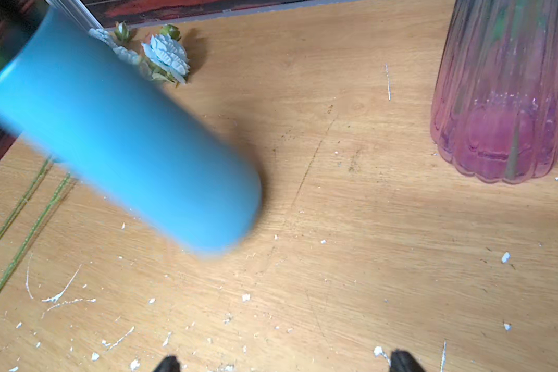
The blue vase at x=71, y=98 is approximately 7.9 cm in width.
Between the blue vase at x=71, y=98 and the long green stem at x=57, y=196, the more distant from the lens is the long green stem.
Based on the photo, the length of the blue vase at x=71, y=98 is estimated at 20.5 cm.
